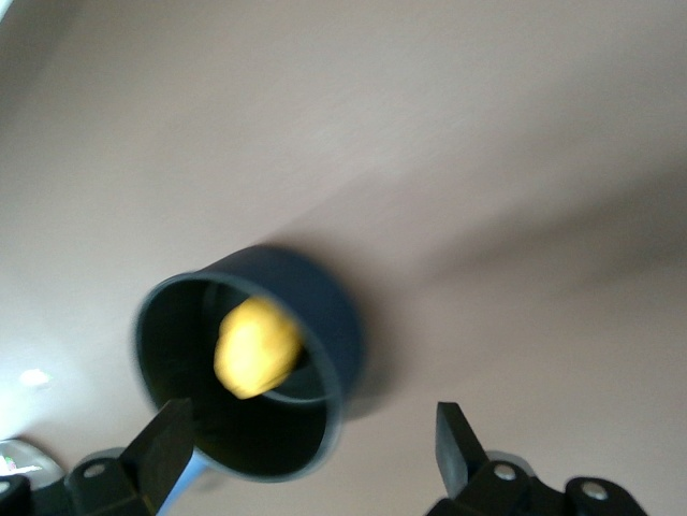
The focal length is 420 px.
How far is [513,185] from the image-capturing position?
0.890 feet

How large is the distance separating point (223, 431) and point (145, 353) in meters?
0.093

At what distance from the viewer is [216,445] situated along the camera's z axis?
33.3 centimetres

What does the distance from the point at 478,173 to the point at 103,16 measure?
325 millimetres

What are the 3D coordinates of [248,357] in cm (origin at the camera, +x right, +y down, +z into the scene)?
(-7.0, 7.0, 29.8)

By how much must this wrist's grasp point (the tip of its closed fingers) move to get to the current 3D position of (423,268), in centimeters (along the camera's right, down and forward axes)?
(6.8, -5.3, 14.6)

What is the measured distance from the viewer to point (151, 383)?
32.6cm

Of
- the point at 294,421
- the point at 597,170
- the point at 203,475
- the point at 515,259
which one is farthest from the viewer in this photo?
the point at 203,475

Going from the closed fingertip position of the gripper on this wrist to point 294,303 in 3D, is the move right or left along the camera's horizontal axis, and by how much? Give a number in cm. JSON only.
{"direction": "left", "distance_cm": 2.3}

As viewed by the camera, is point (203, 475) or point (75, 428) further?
point (75, 428)

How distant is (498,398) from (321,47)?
29.0cm

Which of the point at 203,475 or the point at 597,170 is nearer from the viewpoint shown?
the point at 597,170

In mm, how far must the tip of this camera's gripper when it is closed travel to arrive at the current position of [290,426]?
215

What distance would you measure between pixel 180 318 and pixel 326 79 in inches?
8.79

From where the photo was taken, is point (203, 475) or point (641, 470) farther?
point (203, 475)

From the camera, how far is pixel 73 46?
35.6 cm

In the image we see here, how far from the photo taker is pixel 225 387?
0.374 meters

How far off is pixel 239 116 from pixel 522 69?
0.203m

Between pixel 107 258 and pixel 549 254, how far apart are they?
40.5 centimetres

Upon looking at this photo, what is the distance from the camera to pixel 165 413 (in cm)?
13.5

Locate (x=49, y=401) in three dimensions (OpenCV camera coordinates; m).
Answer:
(-0.385, 0.184, 0.534)

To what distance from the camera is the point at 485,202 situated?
280 millimetres

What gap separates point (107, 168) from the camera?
0.384m

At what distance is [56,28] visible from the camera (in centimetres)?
35.6

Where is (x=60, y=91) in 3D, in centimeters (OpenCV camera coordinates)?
(-26.1, -15.3, 37.6)

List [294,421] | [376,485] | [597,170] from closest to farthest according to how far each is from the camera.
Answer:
[597,170] → [294,421] → [376,485]

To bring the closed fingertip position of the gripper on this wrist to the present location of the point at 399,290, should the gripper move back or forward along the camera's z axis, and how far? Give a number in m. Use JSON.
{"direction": "forward", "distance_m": 0.158}
